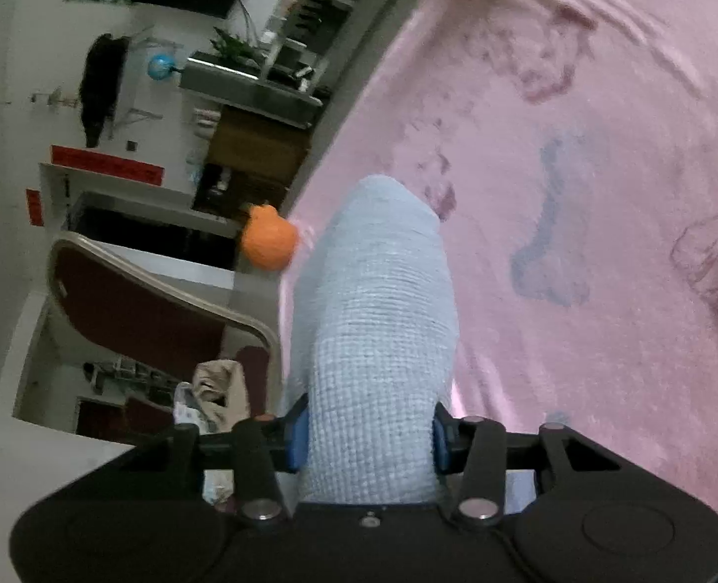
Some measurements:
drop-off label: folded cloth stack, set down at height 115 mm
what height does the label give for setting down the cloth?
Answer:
the label says 115 mm.
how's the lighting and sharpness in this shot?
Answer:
it's a bit dim and soft, with the room in the background looking kind of grainy.
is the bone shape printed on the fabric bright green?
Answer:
no, the bone shape is a greyish blue, not green.
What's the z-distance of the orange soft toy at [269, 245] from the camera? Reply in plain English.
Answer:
60.5 cm from the camera.
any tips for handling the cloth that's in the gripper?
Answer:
keep a steady grip on it and lift it clear before moving, so it doesn't drag or snag on what's underneath.
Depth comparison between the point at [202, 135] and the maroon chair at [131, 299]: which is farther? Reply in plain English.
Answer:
That's the point at [202, 135].
